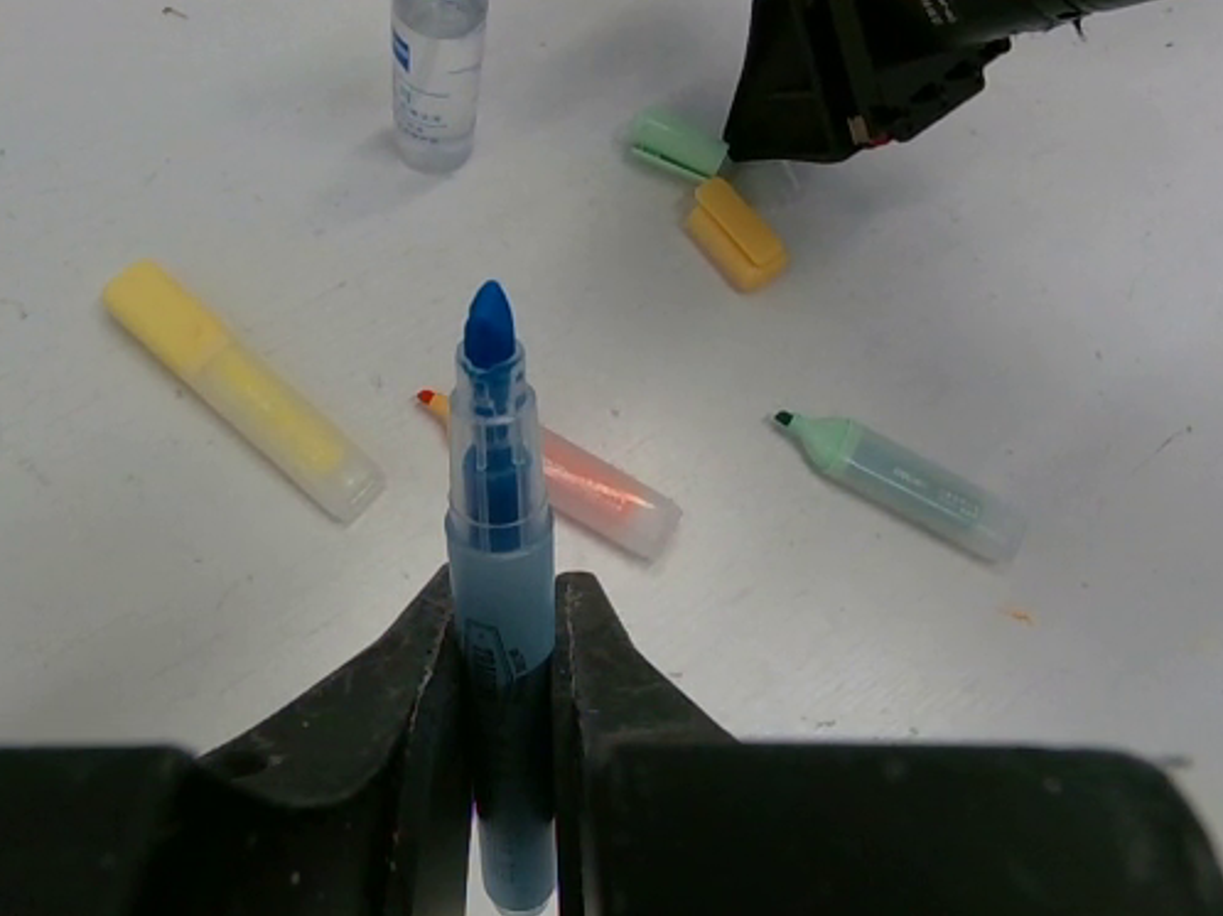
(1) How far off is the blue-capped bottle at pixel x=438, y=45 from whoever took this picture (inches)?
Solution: about 12 in
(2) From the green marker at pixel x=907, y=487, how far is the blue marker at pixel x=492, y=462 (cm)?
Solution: about 30 cm
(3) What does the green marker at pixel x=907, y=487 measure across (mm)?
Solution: about 23 mm
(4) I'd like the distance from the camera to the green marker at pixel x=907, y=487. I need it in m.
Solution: about 0.36 m
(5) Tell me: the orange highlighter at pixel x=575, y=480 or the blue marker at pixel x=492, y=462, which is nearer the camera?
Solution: the blue marker
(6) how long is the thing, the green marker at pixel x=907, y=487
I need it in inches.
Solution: about 4 in
